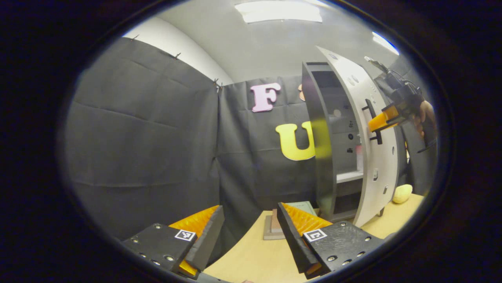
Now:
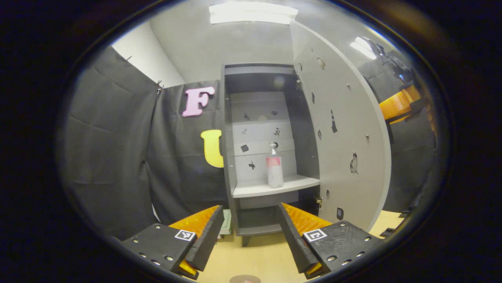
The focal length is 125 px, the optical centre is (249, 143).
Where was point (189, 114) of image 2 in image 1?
[259, 109]
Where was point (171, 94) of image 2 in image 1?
[234, 91]
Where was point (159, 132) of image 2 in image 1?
[229, 128]
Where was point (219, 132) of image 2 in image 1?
[294, 126]
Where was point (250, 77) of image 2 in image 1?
[327, 72]
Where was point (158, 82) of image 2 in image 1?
[215, 80]
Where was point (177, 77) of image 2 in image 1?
[227, 77]
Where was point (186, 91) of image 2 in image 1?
[251, 87]
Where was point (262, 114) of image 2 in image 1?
[336, 108]
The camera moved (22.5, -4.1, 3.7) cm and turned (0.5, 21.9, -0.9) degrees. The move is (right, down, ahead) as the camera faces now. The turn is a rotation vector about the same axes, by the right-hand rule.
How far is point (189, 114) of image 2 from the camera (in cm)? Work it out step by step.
In image 1: (259, 109)
Lens distortion: too large to triangulate
Depth ≈ 101.4 cm
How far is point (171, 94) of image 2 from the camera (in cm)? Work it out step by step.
In image 1: (234, 91)
Lens distortion: too large to triangulate
Depth ≈ 104.5 cm
